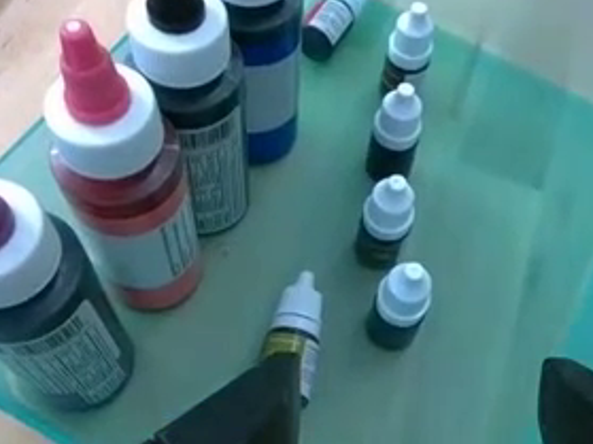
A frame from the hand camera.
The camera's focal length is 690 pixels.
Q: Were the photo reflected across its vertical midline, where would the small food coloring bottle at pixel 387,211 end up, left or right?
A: left
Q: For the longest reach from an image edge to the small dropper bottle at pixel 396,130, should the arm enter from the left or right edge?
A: left
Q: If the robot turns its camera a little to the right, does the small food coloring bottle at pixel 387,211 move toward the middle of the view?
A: yes
